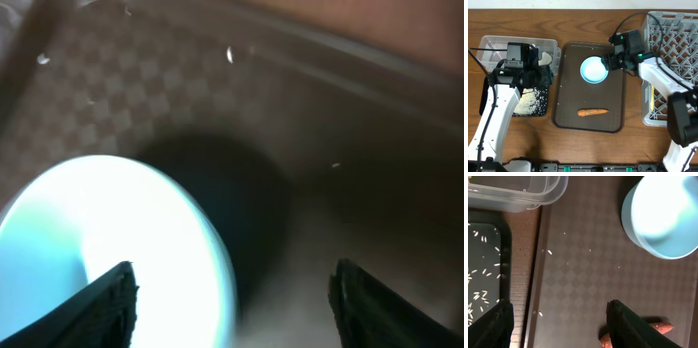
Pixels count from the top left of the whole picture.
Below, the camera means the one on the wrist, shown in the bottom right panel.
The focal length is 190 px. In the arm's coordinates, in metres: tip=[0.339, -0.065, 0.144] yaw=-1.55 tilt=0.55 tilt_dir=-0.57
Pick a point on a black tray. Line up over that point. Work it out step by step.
Black tray: at (505, 253)
Where the gripper would land: (519, 267)
Gap right in the picture ≈ -0.016 m
Gap up in the picture ≈ 0.018 m
Picture right, in the arm's axes = (cos(yaw), sin(yaw)) = (cos(-1.55), sin(-1.55)) = (0.021, -1.000)
Picture up, in the arm's axes = (-sin(yaw), cos(yaw)) = (1.000, 0.021)
Move = gap right × picture right + gap up × picture up = -0.016 × (0.021, -1.000) + 0.018 × (1.000, 0.021) = (0.018, 0.016) m
New position = tip + move = (0.339, -0.065) + (0.018, 0.016) = (0.357, -0.049) m
Length of the move = √(0.018² + 0.016²) = 0.024 m
Lined up before the move (within 0.02 m)? 0.024 ≥ 0.02, so no
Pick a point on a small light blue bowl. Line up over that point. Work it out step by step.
Small light blue bowl: at (667, 211)
Where the gripper would land: (519, 267)
Gap right in the picture ≈ 0.208 m
Gap up in the picture ≈ 0.078 m
Picture right, in the arm's axes = (cos(yaw), sin(yaw)) = (cos(-1.55), sin(-1.55)) = (0.021, -1.000)
Picture up, in the arm's axes = (-sin(yaw), cos(yaw)) = (1.000, 0.021)
Move = gap right × picture right + gap up × picture up = 0.208 × (0.021, -1.000) + 0.078 × (1.000, 0.021) = (0.082, -0.206) m
New position = tip + move = (0.339, -0.065) + (0.082, -0.206) = (0.421, -0.271) m
Length of the move = √(0.082² + (-0.206)²) = 0.222 m
Lined up before the move (within 0.02 m)? 0.222 ≥ 0.02, so no
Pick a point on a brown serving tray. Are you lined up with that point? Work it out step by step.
Brown serving tray: at (606, 265)
Where the gripper would land: (519, 267)
Gap right in the picture ≈ 0.121 m
Gap up in the picture ≈ -0.001 m
Picture right, in the arm's axes = (cos(yaw), sin(yaw)) = (cos(-1.55), sin(-1.55)) = (0.021, -1.000)
Picture up, in the arm's axes = (-sin(yaw), cos(yaw)) = (1.000, 0.021)
Move = gap right × picture right + gap up × picture up = 0.121 × (0.021, -1.000) + (-0.001) × (1.000, 0.021) = (0.002, -0.121) m
New position = tip + move = (0.339, -0.065) + (0.002, -0.121) = (0.341, -0.186) m
Length of the move = √(0.002² + (-0.121)²) = 0.121 m
Lined up (within 0.02 m)? 0.121 ≥ 0.02, so no
